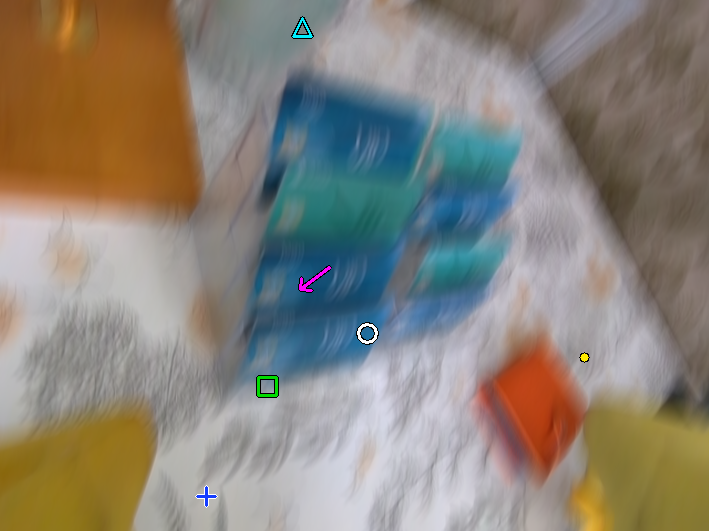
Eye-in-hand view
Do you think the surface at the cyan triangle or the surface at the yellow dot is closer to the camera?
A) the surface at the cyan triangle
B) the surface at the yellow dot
A)

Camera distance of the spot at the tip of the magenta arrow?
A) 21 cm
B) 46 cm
A)

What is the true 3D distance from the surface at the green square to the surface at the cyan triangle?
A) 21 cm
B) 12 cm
A)

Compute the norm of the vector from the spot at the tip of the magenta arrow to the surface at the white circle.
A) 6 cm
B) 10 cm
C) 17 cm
A)

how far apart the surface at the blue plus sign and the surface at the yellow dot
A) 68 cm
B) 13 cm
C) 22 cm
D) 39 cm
D)

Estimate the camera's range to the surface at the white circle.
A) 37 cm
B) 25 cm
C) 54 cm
B)

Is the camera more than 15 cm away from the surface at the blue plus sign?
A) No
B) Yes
B)

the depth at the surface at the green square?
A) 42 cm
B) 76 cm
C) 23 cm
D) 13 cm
C)

